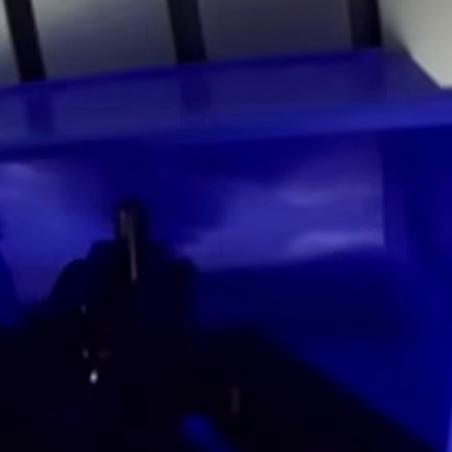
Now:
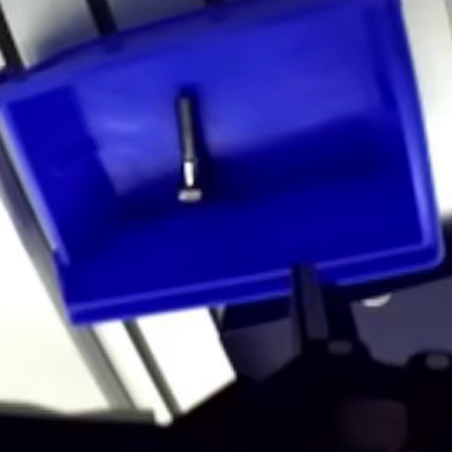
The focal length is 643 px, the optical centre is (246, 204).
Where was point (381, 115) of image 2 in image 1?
[403, 259]
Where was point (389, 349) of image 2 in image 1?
out of view
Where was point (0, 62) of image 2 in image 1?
out of view
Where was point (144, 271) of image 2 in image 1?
hidden
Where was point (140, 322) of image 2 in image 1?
out of view
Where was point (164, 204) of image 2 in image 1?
hidden
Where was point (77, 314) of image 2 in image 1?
out of view
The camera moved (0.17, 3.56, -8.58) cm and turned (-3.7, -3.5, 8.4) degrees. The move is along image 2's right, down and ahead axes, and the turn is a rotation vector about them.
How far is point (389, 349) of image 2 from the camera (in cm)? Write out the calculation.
Same point in image 1: out of view, so can't triangulate
Estimated depth: about 32.8 cm
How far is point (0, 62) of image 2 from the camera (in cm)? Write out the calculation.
Same point in image 1: out of view, so can't triangulate
Estimated depth: about 28.2 cm
